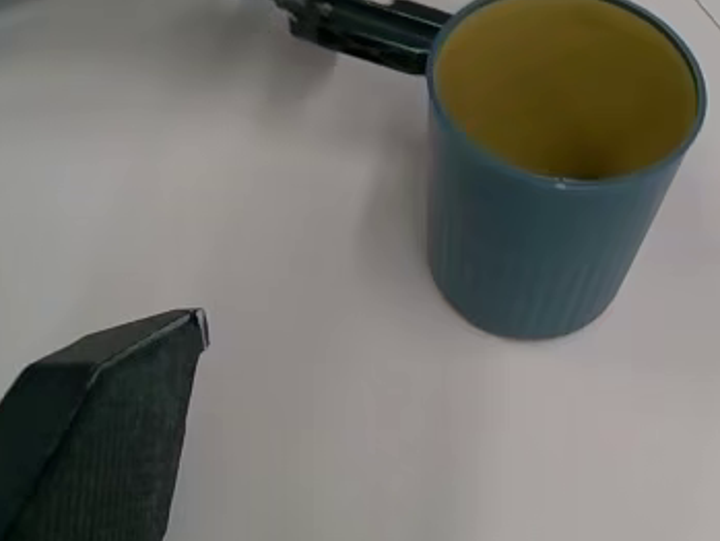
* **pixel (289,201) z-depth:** 312 mm
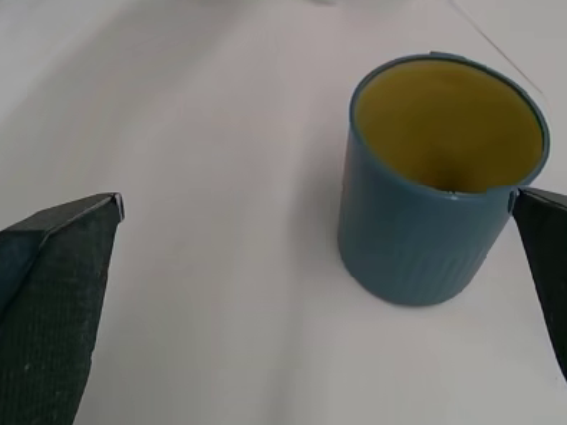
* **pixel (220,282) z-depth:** 280 mm
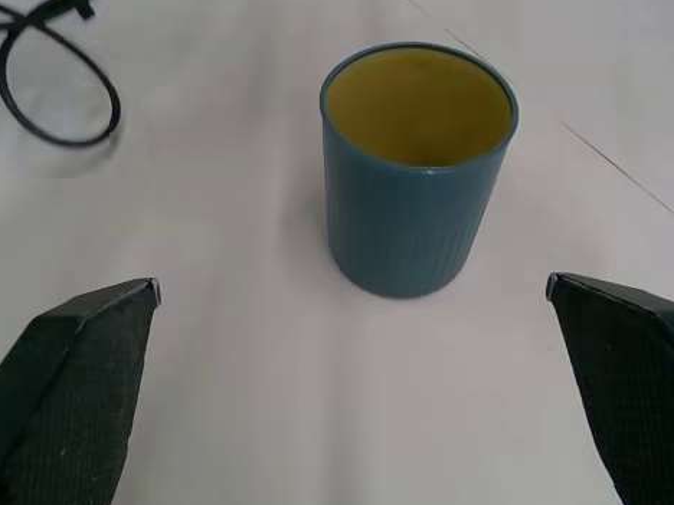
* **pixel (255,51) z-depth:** 398 mm
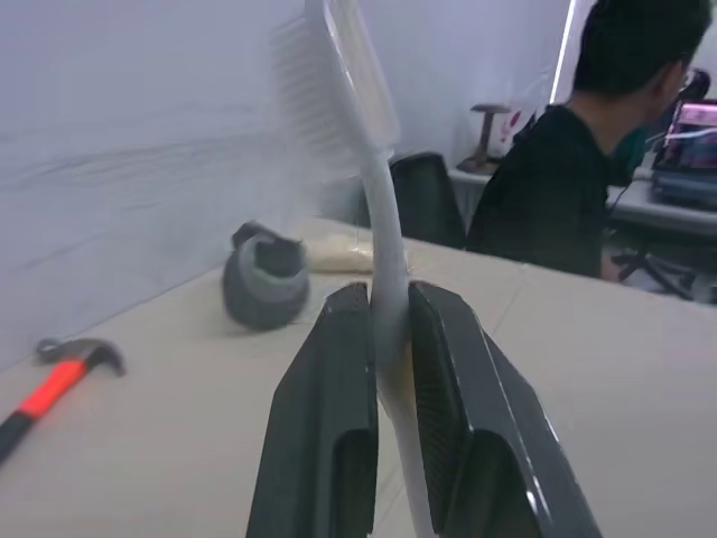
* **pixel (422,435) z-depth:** 73 mm
